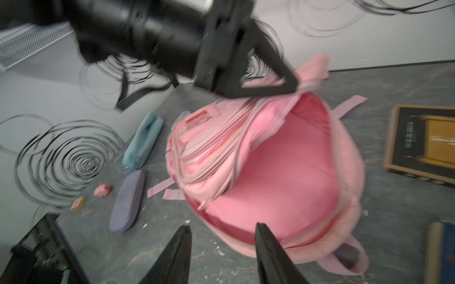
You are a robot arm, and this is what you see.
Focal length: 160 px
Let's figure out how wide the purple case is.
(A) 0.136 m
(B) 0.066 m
(B)
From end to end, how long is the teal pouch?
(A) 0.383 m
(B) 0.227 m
(B)
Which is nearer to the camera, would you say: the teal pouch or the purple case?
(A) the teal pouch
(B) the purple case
(B)
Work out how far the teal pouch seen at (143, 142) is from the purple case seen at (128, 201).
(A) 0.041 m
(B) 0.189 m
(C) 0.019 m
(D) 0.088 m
(B)
